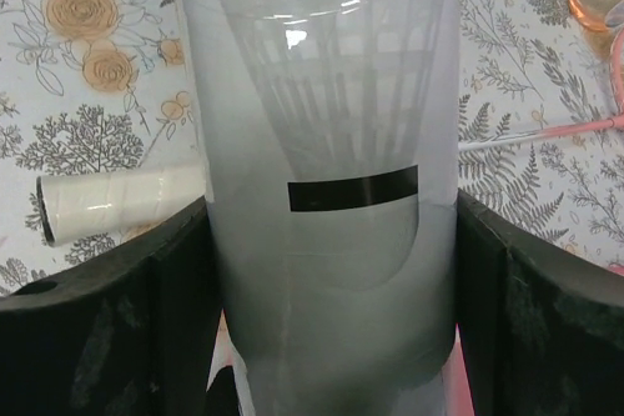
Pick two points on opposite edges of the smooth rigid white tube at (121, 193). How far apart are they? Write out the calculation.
Physical size ~ 2.5 cm
Endpoints: (119, 172), (125, 228)
Size in the image = sqrt((125 - 119)**2 + (228 - 172)**2) = 56 px
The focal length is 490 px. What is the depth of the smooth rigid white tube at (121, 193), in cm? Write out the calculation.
Depth = focal length * physical size / size in the image = 490 * 2.5 / 56 = 21.9 cm
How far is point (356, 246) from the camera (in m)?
0.098
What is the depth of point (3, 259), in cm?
23.2
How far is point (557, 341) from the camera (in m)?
0.070
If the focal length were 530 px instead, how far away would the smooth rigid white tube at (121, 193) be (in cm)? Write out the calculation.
Depth = focal length * physical size / size in the image = 530 * 2.5 / 56 = 23.7 cm
